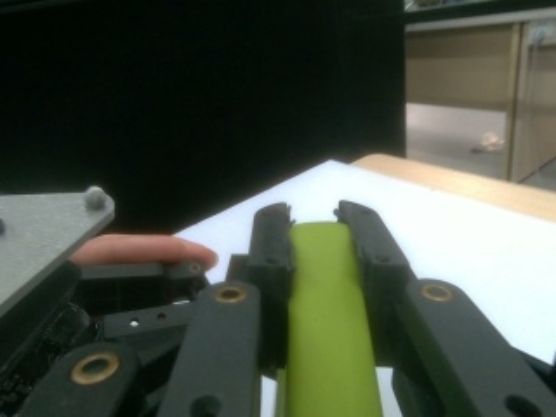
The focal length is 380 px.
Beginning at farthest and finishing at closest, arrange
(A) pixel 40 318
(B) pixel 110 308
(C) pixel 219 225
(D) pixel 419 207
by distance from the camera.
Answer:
(C) pixel 219 225 > (D) pixel 419 207 > (B) pixel 110 308 > (A) pixel 40 318

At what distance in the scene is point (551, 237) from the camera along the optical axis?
0.353 m

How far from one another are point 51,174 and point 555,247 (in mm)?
992

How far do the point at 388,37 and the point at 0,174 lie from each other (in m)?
1.206

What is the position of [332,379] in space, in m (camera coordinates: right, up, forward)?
(0.010, -0.031, 0.069)

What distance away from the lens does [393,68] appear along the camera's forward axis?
1.322 m

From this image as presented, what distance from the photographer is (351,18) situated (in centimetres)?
135.0

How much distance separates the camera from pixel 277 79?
132.1 cm

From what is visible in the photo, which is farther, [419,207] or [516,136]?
[516,136]

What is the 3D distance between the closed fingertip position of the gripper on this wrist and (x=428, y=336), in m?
0.054

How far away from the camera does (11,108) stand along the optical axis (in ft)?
2.759

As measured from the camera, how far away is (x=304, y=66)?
1.397 metres

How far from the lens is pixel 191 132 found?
113.1 cm

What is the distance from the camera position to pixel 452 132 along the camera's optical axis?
7.554ft

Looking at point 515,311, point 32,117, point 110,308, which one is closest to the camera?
point 110,308

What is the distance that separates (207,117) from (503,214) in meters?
0.929

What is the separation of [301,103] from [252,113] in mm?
235

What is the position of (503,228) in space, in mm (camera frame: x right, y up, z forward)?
(228, -20, 380)

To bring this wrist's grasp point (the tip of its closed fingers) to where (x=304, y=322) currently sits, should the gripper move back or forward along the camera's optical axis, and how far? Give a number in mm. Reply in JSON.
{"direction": "back", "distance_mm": 34}

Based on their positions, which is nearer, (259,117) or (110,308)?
(110,308)

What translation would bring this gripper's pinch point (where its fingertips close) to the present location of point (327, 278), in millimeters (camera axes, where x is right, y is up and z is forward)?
(2, -10, -25)

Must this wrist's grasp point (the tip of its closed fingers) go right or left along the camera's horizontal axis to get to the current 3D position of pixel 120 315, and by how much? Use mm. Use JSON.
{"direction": "left", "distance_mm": 68}

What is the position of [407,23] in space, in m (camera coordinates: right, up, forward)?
(0.419, 0.599, 1.215)

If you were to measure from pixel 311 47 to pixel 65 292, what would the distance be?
1.425 m

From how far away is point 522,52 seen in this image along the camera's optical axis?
4.586 ft

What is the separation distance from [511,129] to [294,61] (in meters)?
0.952

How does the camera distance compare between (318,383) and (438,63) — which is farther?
(438,63)
